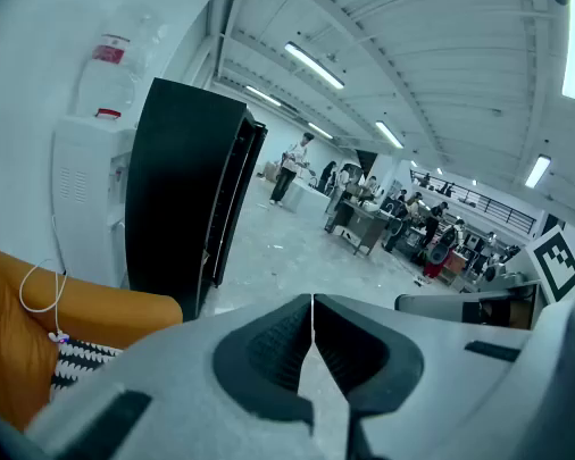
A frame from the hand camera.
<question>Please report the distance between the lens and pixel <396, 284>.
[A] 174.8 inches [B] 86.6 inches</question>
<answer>[B]</answer>
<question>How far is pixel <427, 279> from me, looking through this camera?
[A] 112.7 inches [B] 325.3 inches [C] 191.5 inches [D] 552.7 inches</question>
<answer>[A]</answer>
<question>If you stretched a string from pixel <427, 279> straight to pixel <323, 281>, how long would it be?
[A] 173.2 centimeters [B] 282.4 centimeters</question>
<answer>[B]</answer>
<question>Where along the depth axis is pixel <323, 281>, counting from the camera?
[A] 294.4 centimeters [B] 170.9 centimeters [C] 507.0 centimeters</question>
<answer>[B]</answer>
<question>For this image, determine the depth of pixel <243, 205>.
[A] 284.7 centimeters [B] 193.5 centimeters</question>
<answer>[A]</answer>
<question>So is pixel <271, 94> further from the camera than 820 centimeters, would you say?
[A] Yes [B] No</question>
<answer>[B]</answer>
